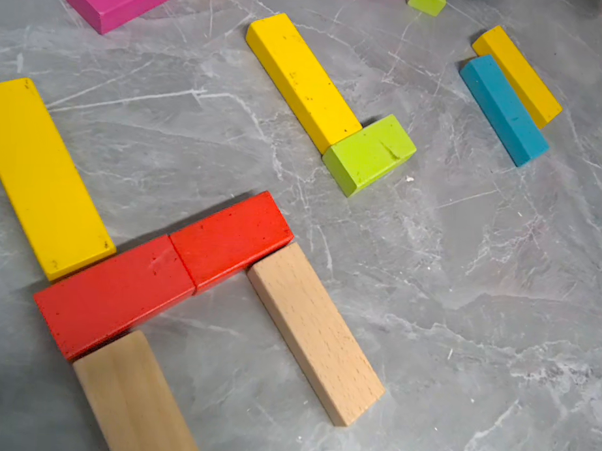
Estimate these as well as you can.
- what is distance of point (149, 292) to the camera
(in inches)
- 8.1 in
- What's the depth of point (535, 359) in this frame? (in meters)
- 0.286 m
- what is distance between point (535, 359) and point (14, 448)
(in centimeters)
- 29.4 cm
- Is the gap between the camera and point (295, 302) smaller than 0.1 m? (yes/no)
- No
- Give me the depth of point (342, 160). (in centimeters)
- 27.2 cm
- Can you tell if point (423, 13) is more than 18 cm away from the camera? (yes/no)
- Yes
